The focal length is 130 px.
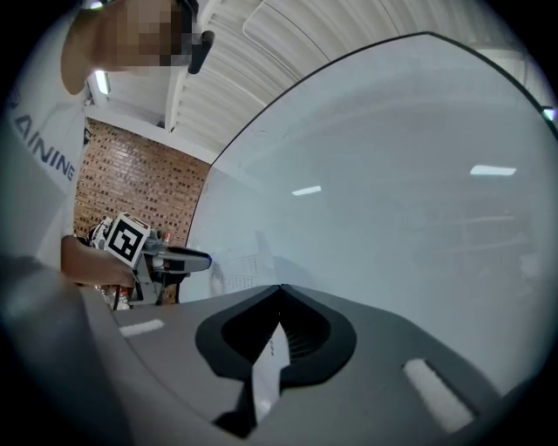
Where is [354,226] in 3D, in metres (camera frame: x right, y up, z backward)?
(0.065, -0.004, -0.107)

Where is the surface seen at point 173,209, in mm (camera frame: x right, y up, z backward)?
(-1498, 175, -1537)

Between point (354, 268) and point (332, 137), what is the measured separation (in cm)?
15.7

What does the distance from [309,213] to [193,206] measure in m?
2.061

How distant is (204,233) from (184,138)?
7.036 feet

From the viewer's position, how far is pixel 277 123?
10.59 inches

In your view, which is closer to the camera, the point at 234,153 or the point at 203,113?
the point at 234,153

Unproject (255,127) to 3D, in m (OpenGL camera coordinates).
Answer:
(-0.079, 0.304, -0.367)

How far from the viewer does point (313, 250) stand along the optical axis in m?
0.129

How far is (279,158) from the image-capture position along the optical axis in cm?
21.8

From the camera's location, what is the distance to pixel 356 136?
4.85 inches

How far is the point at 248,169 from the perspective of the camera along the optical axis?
29.9cm

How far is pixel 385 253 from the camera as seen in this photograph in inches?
3.29

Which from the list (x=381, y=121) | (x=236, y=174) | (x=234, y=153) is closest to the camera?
(x=381, y=121)

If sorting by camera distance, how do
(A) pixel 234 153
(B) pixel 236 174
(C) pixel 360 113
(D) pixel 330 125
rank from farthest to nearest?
(A) pixel 234 153
(B) pixel 236 174
(D) pixel 330 125
(C) pixel 360 113

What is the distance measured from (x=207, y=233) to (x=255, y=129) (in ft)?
1.215

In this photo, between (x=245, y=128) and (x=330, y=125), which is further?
(x=245, y=128)

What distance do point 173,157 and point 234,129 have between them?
0.989 m

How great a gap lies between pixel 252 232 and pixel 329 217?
0.131 metres

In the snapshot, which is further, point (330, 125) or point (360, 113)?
point (330, 125)

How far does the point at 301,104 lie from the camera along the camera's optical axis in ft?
0.735

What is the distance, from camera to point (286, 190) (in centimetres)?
18.3

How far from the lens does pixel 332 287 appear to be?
105mm
